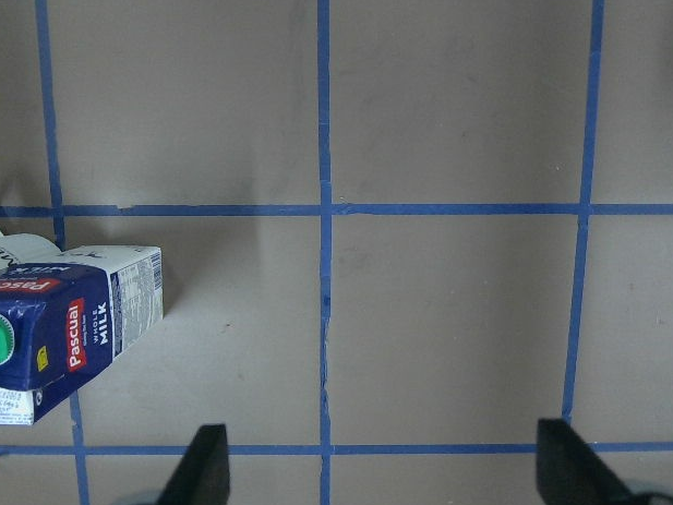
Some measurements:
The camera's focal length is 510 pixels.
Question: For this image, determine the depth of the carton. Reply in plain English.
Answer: About 0.314 meters from the camera.

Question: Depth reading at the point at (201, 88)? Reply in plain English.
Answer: I'd estimate 0.444 meters.

